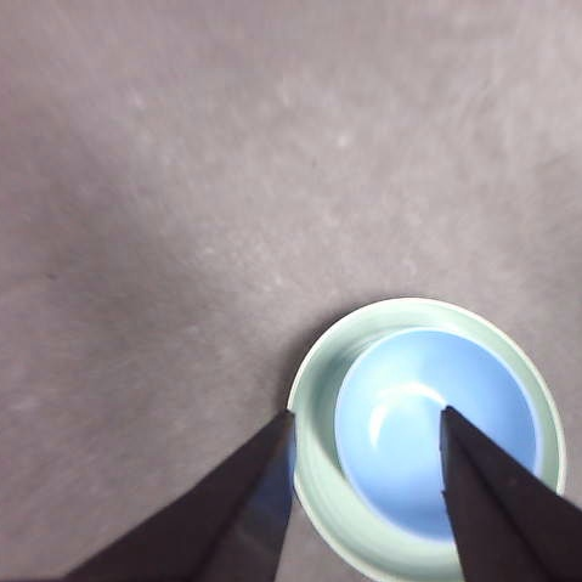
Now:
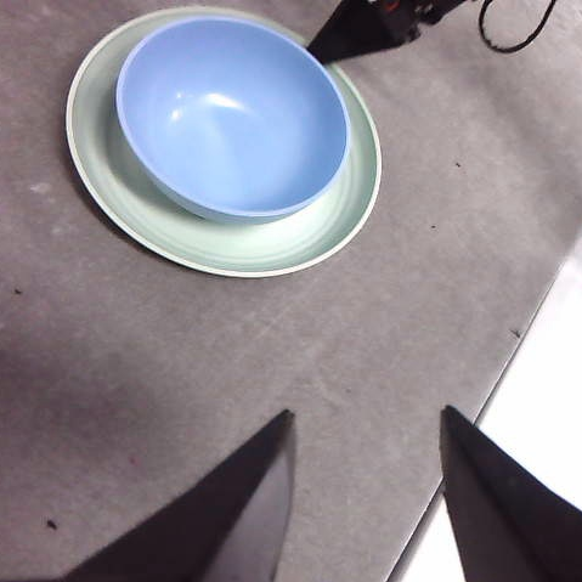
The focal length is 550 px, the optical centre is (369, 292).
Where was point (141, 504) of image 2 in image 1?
out of view
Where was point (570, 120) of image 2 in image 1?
out of view
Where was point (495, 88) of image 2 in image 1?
out of view
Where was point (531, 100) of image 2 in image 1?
out of view
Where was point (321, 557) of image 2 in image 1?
out of view
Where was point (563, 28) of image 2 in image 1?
out of view
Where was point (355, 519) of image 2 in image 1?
out of view
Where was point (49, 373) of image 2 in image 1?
out of view
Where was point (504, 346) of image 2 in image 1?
out of view
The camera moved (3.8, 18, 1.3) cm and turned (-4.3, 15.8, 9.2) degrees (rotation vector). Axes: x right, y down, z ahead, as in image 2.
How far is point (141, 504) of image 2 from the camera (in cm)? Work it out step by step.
Same point in image 1: out of view, so can't triangulate
Estimated depth: about 27.7 cm
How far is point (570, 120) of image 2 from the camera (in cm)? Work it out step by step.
Same point in image 1: out of view, so can't triangulate
Estimated depth: about 59.8 cm
